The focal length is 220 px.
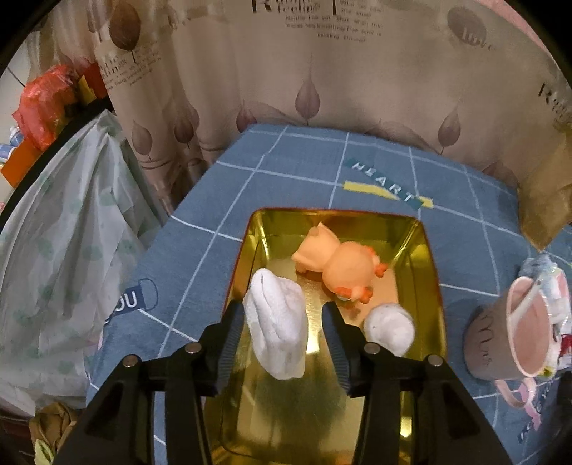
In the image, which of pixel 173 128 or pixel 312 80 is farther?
pixel 173 128

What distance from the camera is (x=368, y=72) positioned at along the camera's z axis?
269 millimetres

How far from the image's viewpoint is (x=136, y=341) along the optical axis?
0.628ft

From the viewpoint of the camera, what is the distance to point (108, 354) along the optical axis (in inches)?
6.97

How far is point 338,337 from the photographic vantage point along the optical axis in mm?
87

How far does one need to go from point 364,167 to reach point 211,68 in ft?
1.147

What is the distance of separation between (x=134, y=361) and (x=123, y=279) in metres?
0.628

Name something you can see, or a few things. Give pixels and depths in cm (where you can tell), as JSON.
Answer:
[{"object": "orange soft toy", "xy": [340, 267], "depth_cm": 18.5}, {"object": "white folded sock", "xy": [277, 322], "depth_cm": 12.4}, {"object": "gold metal tray", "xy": [434, 286], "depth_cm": 15.4}, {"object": "pink mug", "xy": [518, 333]}, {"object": "white fluffy ball", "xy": [390, 329], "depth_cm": 15.4}]

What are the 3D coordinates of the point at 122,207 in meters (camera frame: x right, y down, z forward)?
(-0.451, -0.109, 0.492)

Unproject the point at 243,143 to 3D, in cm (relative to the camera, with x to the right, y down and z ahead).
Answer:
(-7.2, -19.5, 38.0)

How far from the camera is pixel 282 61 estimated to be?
0.976 feet

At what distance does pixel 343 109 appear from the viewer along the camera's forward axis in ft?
1.149

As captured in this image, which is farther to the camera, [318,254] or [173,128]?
[173,128]

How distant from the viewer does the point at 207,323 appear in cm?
20.6

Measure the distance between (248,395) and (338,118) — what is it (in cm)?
46.0

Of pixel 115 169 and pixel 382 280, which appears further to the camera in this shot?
pixel 115 169

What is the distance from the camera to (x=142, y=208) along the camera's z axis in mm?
580

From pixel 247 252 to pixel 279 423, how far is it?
16.4cm
